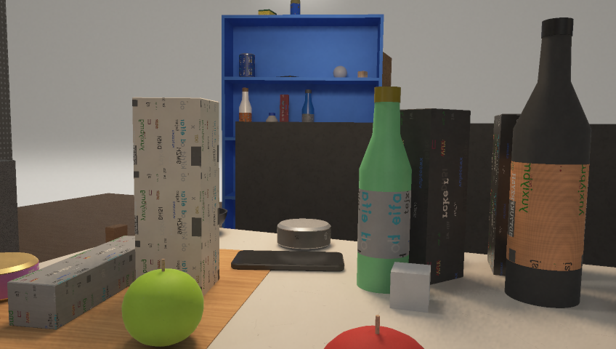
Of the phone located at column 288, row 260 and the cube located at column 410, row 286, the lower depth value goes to the cube.
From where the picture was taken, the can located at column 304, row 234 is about 71 cm away.
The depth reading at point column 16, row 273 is 49 cm.
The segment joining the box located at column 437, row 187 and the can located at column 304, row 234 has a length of 23 cm.
